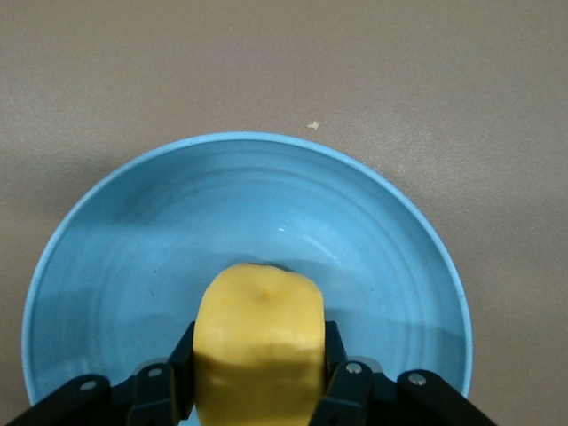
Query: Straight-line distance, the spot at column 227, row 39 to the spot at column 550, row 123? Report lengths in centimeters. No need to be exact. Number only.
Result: 16
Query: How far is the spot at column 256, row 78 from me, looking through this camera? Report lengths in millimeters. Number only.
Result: 160
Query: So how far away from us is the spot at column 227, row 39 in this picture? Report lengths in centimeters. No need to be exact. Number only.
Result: 16
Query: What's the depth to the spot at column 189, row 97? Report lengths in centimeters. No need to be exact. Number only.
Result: 16
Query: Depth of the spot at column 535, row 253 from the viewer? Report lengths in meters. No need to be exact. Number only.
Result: 0.17
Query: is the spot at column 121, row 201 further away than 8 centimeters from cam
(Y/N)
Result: Y.
